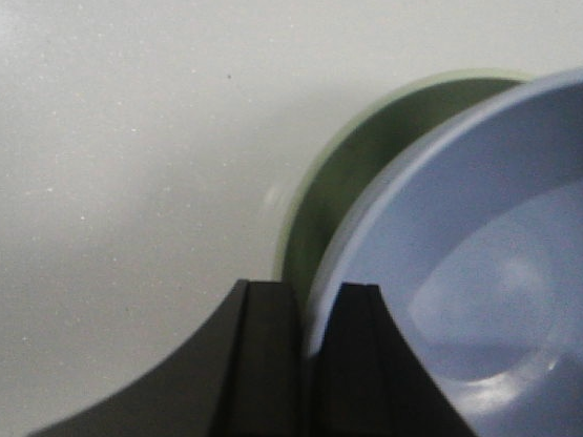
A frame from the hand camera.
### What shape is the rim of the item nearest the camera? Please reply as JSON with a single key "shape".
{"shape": "round"}

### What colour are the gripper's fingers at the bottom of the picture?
Black

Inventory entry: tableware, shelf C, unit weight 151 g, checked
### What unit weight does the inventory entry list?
The entry lists a unit weight of 151 g.

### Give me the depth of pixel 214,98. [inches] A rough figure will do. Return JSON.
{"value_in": 8}

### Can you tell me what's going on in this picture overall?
A dark gripper reaches in from the bottom edge, with its fingers at the rim of a pale blue bowl. Behind and beneath that bowl is a green one with a paler rim. Both are over a plain, light greyish surface with a few small specks on it.

